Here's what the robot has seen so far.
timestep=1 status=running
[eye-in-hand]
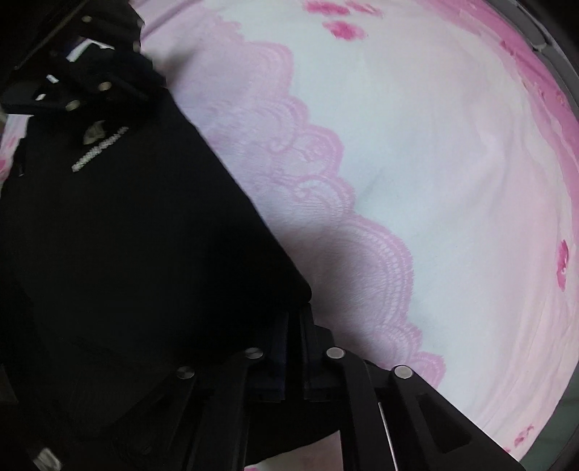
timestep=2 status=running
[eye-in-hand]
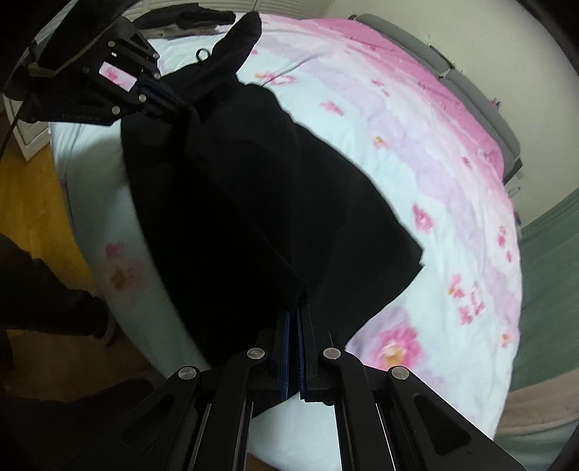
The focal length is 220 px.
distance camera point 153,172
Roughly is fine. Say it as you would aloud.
Nineteen centimetres.
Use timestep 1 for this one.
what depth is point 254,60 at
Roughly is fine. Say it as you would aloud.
Eleven centimetres.
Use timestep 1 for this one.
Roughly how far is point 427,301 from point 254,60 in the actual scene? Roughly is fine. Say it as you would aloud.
Nineteen centimetres.
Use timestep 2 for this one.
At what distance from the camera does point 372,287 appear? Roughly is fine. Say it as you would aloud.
Twenty-four centimetres.
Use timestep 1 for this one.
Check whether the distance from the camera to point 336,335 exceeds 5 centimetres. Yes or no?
Yes.
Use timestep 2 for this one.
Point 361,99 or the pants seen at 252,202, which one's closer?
The pants seen at 252,202.
